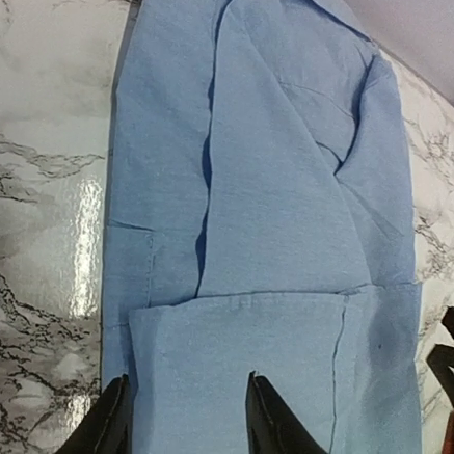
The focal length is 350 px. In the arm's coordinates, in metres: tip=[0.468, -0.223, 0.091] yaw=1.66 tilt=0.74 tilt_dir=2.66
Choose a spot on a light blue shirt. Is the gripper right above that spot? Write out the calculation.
Light blue shirt: pixel (284, 193)
Where the gripper would land: (121, 347)
Error right in the image: about 0.097 m
Error up in the image: about 0.082 m
Image right, in the arm's axes = (cos(yaw), sin(yaw)) = (cos(1.66), sin(1.66)) = (-0.089, 0.996)
Image up, in the arm's axes = (-sin(yaw), cos(yaw)) = (-0.996, -0.089)
Move = error right * image right + error up * image up = 0.097 * (-0.089, 0.996) + 0.082 * (-0.996, -0.089) = (-0.090, 0.089) m
Goal = tip + move = (0.468, -0.223) + (-0.090, 0.089) = (0.378, -0.134) m
Length of the move = sqrt((-0.090)^2 + 0.089^2) = 0.127 m
Lined up (within 0.02 m)? 0.127 >= 0.02, so no
